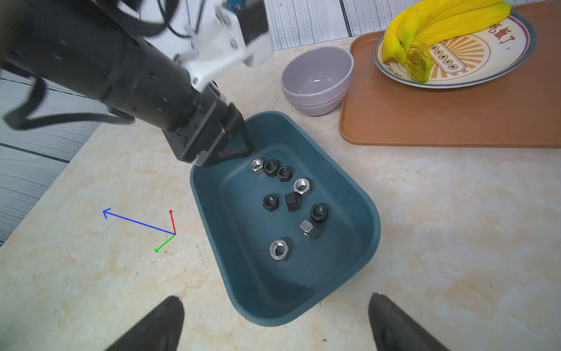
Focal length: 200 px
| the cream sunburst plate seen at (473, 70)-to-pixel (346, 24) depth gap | 6 inches |
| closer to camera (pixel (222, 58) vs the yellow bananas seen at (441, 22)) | pixel (222, 58) |
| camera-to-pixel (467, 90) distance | 11 inches |
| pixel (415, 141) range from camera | 10 inches |
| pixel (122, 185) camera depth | 17 inches |
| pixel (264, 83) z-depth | 18 inches |
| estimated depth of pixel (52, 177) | 21 inches |
